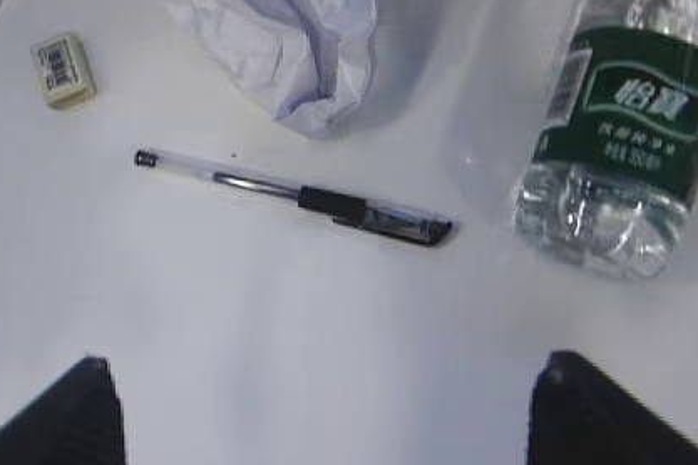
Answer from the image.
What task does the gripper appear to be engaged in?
Possibly approaching tabletop objects to pick one up.

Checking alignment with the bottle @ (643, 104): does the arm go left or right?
right

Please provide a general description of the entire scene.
A white surface holds a pen with a black grip, a crumpled white object, a small pale block with a barcode, and a clear bottle with a green label. The pen lies near the middle, with the block to the upper left, the crumpled object above, and the bottle to the right. Two dark gripper fingers are visible at the lower corners of the view.

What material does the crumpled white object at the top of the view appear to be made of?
It appears to be paper.

